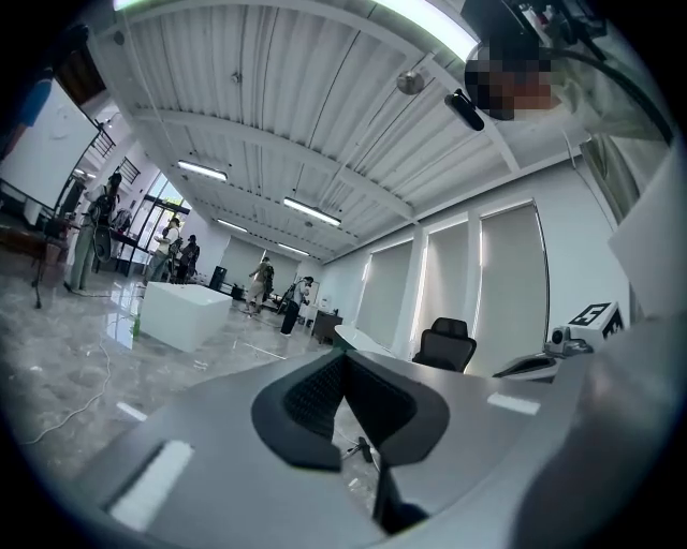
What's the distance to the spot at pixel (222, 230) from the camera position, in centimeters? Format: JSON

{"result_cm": 461.0}

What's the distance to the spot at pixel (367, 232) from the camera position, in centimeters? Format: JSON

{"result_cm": 391.8}

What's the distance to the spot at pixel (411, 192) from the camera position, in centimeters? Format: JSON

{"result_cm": 230.8}

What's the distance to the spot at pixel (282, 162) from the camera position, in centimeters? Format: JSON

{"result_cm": 230.4}

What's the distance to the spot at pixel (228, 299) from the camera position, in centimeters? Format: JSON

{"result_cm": 236.6}

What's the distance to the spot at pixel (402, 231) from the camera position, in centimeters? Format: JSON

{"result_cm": 319.5}

